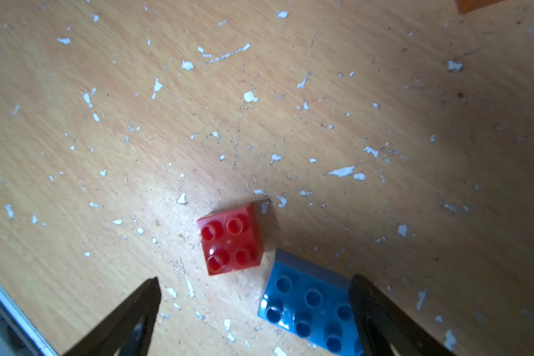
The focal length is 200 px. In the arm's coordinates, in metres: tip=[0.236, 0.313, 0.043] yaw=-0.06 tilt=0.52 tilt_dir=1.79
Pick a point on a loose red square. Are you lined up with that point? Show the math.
Loose red square: pixel (229, 241)
Spot straight below the gripper: (255, 271)
Offset right in the picture: about -0.015 m
Offset up in the picture: about 0.014 m
Picture right, in the arm's axes = (cos(yaw), sin(yaw)) = (cos(-0.06), sin(-0.06)) = (0.998, -0.060)
Picture up, in the arm's axes = (-sin(yaw), cos(yaw)) = (0.060, 0.998)
Move = offset right * picture right + offset up * picture up = -0.015 * (0.998, -0.060) + 0.014 * (0.060, 0.998) = (-0.014, 0.015) m
New position = tip + move = (0.236, 0.313) + (-0.014, 0.015) = (0.222, 0.328) m
Length of the move = sqrt((-0.014)^2 + 0.015^2) = 0.021 m
Lined up (within 0.02 m)? 0.021 >= 0.02, so no
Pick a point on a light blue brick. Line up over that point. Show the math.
Light blue brick: pixel (308, 307)
Spot straight below the gripper: (255, 271)
Offset right in the picture: about 0.028 m
Offset up in the picture: about -0.015 m
Picture right, in the arm's axes = (cos(yaw), sin(yaw)) = (cos(-0.06), sin(-0.06)) = (0.998, -0.060)
Picture up, in the arm's axes = (-sin(yaw), cos(yaw)) = (0.060, 0.998)
Move = offset right * picture right + offset up * picture up = 0.028 * (0.998, -0.060) + (-0.015) * (0.060, 0.998) = (0.027, -0.017) m
New position = tip + move = (0.236, 0.313) + (0.027, -0.017) = (0.263, 0.296) m
Length of the move = sqrt(0.027^2 + (-0.017)^2) = 0.032 m
Lined up before the move (within 0.02 m)? 0.032 >= 0.02, so no
